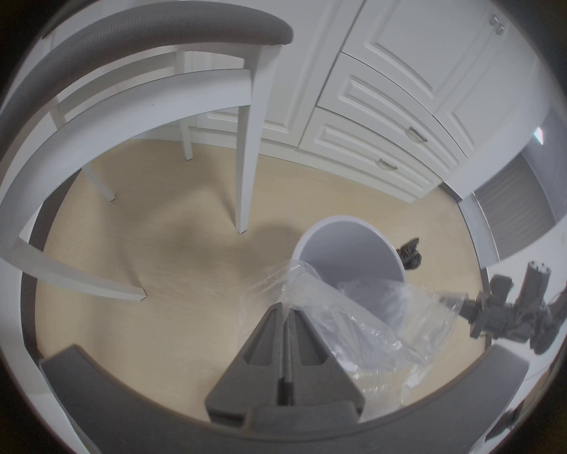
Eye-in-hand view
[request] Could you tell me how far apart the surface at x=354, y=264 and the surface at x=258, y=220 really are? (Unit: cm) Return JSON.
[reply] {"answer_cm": 29.9}
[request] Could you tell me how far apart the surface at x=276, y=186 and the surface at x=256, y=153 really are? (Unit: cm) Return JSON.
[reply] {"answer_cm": 34.2}
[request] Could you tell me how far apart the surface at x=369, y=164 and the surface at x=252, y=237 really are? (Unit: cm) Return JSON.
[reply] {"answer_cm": 57.8}
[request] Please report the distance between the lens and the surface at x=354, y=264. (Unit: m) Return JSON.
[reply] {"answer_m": 0.318}
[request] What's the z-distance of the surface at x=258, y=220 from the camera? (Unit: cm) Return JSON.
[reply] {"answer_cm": 47.1}
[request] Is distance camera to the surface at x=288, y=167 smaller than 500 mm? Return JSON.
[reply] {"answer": false}
